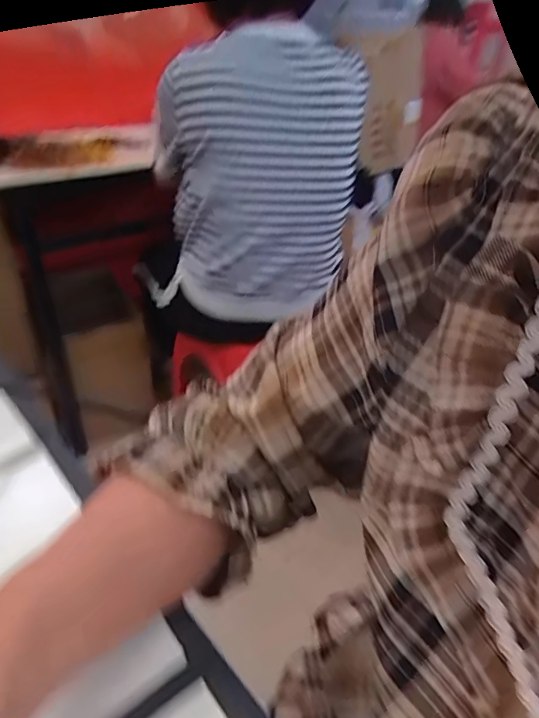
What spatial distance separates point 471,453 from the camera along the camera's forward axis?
210mm

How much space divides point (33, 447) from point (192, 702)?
0.704 ft

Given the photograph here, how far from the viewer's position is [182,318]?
3.822ft

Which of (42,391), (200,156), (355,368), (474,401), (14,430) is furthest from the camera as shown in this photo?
(42,391)

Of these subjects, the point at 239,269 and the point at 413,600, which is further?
the point at 239,269

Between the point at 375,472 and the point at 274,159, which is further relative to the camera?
the point at 274,159

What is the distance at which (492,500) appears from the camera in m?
0.207

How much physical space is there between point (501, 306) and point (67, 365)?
1275 mm

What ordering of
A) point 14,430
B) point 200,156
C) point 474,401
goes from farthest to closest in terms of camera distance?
point 200,156, point 14,430, point 474,401

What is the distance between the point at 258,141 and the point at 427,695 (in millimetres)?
839

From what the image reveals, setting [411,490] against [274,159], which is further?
[274,159]

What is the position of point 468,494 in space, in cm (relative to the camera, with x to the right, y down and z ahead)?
(8.3, 5.7, 21.5)

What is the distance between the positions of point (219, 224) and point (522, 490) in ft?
2.613

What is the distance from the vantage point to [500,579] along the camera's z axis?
0.688 feet

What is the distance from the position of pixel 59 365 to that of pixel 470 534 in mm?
1236

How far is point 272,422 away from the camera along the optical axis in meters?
0.282

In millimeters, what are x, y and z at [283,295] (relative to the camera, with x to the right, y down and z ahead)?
(28, -123, 1006)

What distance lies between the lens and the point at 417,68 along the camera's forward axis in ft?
5.954

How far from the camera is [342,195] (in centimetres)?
94.0

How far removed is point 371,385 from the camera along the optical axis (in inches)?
9.88

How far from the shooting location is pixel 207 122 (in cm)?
85.0

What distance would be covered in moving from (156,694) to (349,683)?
0.374ft

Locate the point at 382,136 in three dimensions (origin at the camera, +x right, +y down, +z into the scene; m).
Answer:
(0.397, -0.778, 1.798)
